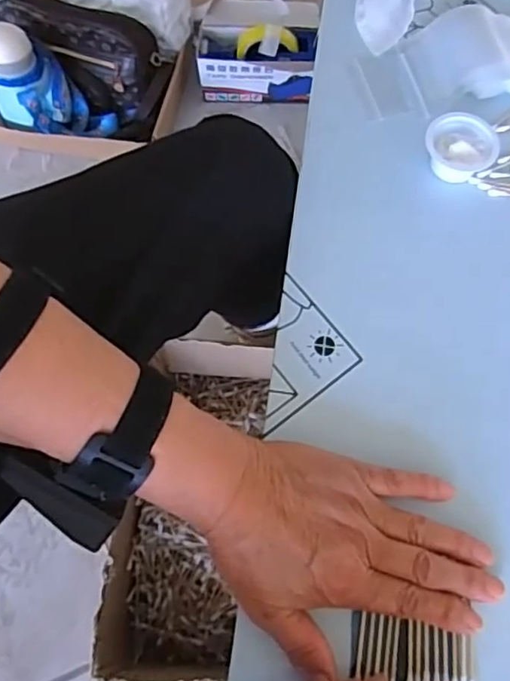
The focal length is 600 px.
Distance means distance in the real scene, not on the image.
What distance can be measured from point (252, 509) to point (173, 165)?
0.24 metres

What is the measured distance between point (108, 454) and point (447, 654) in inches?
8.54

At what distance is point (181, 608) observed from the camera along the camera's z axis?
734 millimetres

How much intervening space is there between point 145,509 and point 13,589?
0.21m

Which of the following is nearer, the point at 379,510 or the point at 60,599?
the point at 379,510

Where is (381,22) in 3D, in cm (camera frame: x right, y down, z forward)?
(11.1, -27.8, 48.9)

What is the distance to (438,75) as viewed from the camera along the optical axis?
470mm

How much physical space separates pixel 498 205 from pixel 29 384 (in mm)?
347

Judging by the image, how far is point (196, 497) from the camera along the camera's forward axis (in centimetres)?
33.1

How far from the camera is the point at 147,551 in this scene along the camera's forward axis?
2.418ft

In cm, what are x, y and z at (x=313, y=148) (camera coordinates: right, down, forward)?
(5.0, -16.1, 48.5)

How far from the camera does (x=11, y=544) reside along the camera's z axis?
820 millimetres

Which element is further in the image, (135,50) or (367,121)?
(135,50)

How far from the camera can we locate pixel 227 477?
335 mm

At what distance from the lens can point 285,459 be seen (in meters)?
0.36

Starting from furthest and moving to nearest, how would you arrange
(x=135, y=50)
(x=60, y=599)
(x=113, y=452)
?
(x=135, y=50)
(x=60, y=599)
(x=113, y=452)

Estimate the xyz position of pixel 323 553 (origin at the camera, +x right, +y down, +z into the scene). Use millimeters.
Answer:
(39, 111, 335)

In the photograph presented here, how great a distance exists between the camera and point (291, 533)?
33.6 centimetres

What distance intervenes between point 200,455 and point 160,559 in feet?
1.49

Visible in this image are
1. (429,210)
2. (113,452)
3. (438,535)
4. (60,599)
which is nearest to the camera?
(113,452)

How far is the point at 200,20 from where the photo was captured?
0.99 meters

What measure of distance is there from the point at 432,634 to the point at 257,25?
3.001 ft

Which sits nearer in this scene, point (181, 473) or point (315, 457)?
point (181, 473)
